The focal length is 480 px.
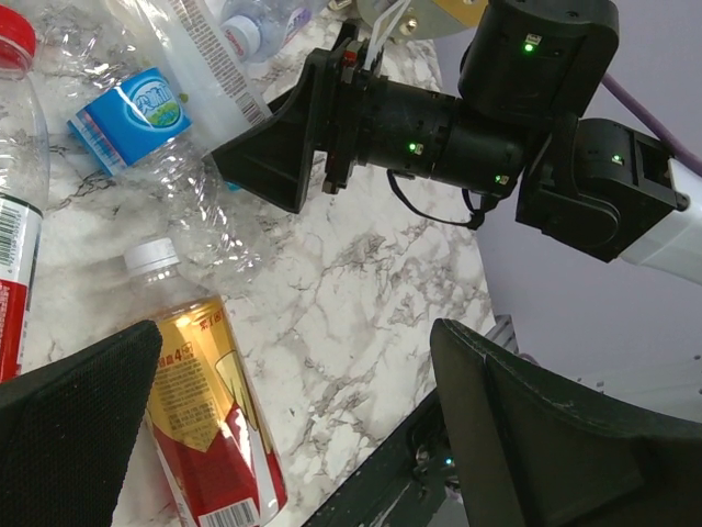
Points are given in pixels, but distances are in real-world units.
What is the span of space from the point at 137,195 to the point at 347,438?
30.0 cm

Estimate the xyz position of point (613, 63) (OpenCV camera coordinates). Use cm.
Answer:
(37.6, -28.8, 71.0)

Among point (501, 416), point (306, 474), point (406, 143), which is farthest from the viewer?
point (306, 474)

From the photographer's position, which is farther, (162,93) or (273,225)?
(273,225)

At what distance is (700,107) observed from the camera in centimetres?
67.4

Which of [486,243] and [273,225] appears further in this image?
[486,243]

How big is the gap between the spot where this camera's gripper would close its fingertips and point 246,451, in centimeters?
15.9

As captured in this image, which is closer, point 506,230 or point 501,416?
point 501,416

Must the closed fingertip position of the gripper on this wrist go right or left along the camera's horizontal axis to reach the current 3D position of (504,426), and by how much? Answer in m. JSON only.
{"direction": "right", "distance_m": 0.048}

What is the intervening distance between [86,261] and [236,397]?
0.125 meters

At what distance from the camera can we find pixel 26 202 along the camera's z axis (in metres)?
0.205

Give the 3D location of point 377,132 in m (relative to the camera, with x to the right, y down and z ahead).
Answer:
(0.016, -0.080, 0.292)

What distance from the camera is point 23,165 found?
0.748ft

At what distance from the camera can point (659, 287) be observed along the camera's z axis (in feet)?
2.450

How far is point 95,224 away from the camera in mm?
290

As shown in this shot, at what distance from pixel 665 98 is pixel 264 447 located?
0.720 m

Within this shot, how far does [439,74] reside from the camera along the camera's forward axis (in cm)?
79.2

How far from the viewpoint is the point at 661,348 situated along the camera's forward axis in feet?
2.505

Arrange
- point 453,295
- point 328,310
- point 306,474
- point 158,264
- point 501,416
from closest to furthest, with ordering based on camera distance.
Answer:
point 501,416
point 158,264
point 306,474
point 328,310
point 453,295

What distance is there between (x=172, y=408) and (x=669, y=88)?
0.758 m

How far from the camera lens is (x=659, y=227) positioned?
296 millimetres

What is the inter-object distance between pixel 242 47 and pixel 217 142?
0.092m

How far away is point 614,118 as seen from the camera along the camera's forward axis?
0.723 meters

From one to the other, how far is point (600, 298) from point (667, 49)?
36.7 cm

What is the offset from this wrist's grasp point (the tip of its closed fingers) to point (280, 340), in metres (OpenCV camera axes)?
(-0.044, 0.047, 0.262)

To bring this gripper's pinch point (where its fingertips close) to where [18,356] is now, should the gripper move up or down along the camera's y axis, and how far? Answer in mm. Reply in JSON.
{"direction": "down", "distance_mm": 20}

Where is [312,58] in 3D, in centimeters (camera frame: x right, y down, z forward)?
(-2.2, -11.2, 25.9)
